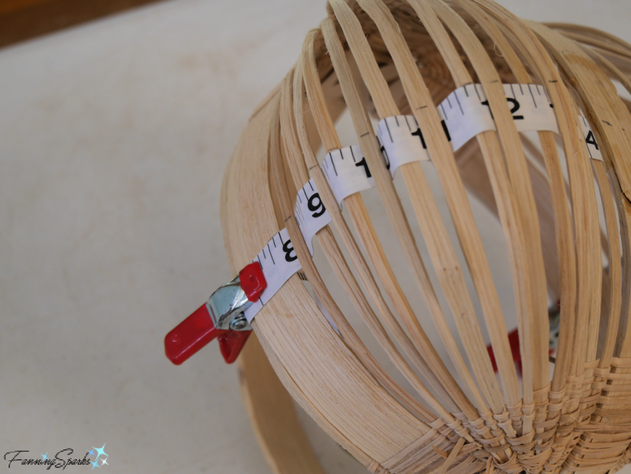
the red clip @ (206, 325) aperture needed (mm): 25
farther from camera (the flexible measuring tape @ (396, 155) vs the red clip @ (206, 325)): red clip
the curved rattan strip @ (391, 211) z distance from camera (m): 0.235
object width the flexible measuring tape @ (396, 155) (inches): 0.6
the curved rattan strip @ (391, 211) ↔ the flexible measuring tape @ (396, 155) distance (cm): 1.9
